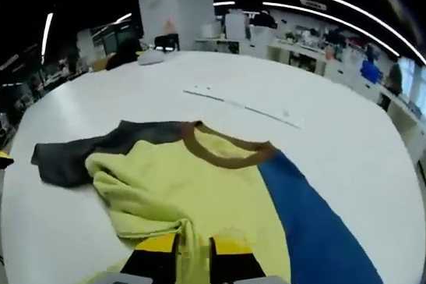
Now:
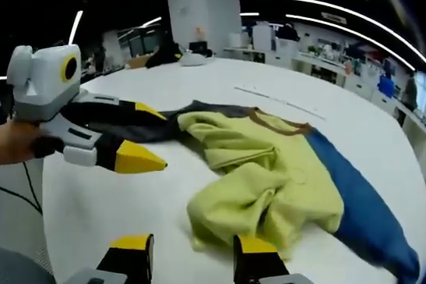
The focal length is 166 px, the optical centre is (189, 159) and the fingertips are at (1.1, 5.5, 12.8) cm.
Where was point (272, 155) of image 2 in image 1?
[181, 233]
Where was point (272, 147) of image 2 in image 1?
[181, 219]
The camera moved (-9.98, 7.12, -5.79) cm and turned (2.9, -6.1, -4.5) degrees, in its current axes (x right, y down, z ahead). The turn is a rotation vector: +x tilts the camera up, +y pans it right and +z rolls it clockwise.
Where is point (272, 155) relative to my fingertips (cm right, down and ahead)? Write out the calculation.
Match in image 1: (181, 233)
Lens distortion: small
Corrected for the turn = (181, 233) rotated by (-2.9, 6.1, 4.5) degrees = (192, 243)
Disparity in y = 243 − 155 = 88 px
Pixels from centre = 243 − 159 = 84 px
Depth = (focal length × move down − pixels from centre × move ahead) ÷ disparity = (166 × 7.12 − 84 × (-5.79)) ÷ 88 = (1181.92 − (-486.36)) ÷ 88 = 1668.28 ÷ 88 = 19.0 cm
Right of the camera ≈ 10.5 cm
Down from the camera ≈ -0.5 cm
Offset = (right, down, depth) − fingertips = (10.5, -0.5, 19.0) − (1.1, 5.5, 12.8) = (9.4, -6.0, 6.2) cm
Between the fingers? no
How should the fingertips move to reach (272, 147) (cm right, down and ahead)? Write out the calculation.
Match in image 1: (181, 219)
Lens distortion: small
Corrected for the turn = (181, 219) rotated by (-2.9, 6.1, 4.5) degrees = (194, 228)
Disparity in y = 228 − 147 = 81 px
Pixels from centre = 228 − 159 = 69 px
Depth = (focal length × move down − pixels from centre × move ahead) ÷ disparity = (166 × 7.12 − 69 × (-5.79)) ÷ 81 = (1181.92 − (-399.51)) ÷ 81 = 1581.43 ÷ 81 = 19.5 cm
Right of the camera ≈ 10.6 cm
Down from the camera ≈ -1.7 cm
Offset = (right, down, depth) − fingertips = (10.6, -1.7, 19.5) − (1.1, 5.5, 12.8) = (9.5, -7.2, 6.7) cm
Between the fingers? no
